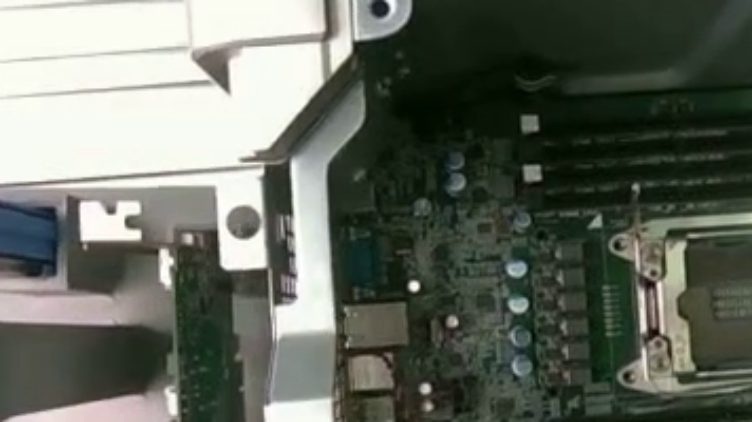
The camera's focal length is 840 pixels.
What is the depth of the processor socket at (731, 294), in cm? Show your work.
Physical size: about 7.4 cm
Edge pixels: (726, 217), (739, 389)
Size in the image = sqrt((739 - 726)^2 + (389 - 217)^2) = 172 px
Depth = focal length * physical size / size in the image = 840 * 7.4 / 172 = 36.1 cm
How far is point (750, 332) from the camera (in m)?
0.354
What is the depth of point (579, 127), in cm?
35.2
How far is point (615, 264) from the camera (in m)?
0.355
